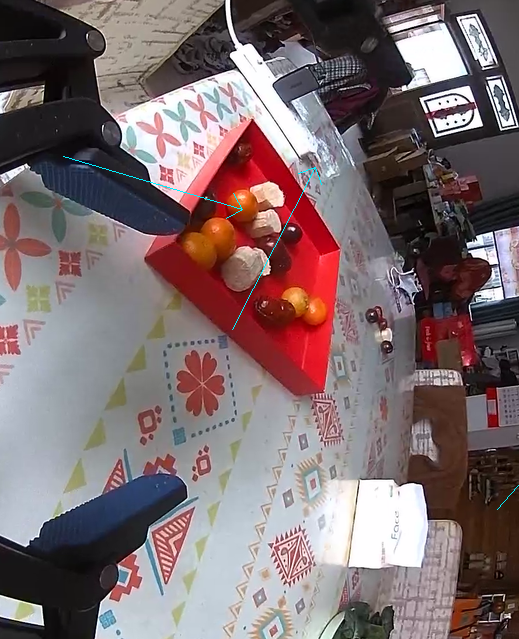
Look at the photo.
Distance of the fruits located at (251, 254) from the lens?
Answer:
32.8 centimeters or so.
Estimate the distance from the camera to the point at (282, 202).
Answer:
Maybe 41.1 centimeters.
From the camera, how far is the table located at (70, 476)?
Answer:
The depth is 18.0 centimeters.
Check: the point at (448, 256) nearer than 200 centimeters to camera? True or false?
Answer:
false
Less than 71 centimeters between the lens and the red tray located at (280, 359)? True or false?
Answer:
true
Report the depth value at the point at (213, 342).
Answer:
I'd estimate 31.4 centimeters.
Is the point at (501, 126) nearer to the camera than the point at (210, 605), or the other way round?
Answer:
That's the point at (210, 605).
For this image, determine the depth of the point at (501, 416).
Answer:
It's 221.9 centimeters away.
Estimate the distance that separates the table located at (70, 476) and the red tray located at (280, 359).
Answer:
It comes to 22.0 centimeters.
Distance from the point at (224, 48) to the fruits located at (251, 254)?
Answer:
Estimated: 222.6 centimeters.
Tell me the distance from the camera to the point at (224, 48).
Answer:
179.1 centimeters or so.
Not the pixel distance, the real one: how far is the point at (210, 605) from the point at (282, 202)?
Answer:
My estimate is 42.5 centimeters.
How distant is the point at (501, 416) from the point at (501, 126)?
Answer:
approx 446.7 centimeters
